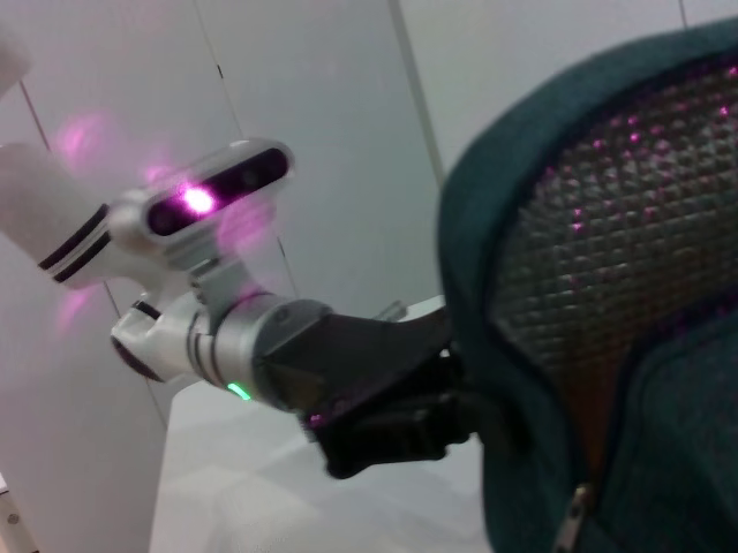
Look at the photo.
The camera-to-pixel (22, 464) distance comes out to 1.57 m.
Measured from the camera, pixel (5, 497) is 1.65 m away.
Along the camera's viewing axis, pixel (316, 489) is 0.47 m out.
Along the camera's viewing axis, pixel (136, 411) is 1.58 m out.
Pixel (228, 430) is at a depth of 0.60 m.
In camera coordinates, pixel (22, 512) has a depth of 1.61 m.
